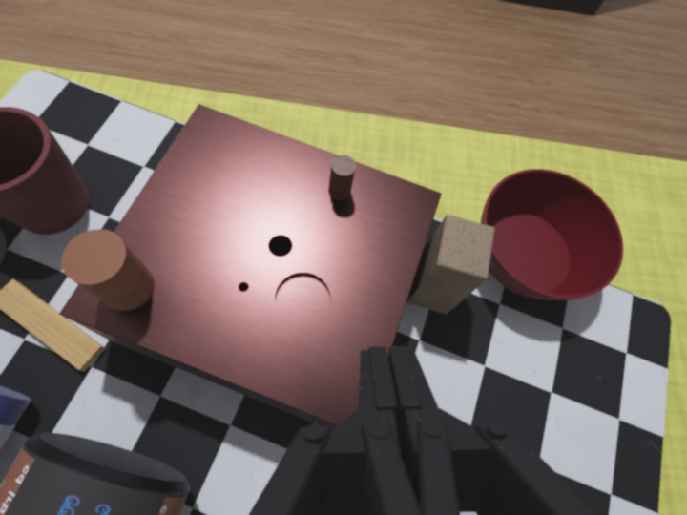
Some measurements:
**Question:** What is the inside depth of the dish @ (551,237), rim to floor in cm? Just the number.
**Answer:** 4.0

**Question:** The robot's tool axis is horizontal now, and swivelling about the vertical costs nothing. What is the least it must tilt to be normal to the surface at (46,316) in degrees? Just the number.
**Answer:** 90

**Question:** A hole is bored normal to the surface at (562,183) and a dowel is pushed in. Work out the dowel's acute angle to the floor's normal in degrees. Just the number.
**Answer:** 78

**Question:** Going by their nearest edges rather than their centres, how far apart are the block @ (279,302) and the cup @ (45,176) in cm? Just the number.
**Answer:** 6.3

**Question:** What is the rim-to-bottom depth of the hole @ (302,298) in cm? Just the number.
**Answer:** 0.4

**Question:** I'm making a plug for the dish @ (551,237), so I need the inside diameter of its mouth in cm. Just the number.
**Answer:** 9.8

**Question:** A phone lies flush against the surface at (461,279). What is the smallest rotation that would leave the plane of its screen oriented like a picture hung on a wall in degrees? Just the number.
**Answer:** 0

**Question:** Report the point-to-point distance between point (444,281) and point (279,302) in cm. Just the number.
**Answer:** 10.3

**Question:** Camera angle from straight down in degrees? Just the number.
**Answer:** 23

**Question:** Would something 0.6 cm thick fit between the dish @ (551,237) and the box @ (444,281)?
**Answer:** yes

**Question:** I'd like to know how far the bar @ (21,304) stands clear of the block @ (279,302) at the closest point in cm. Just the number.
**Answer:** 0.5

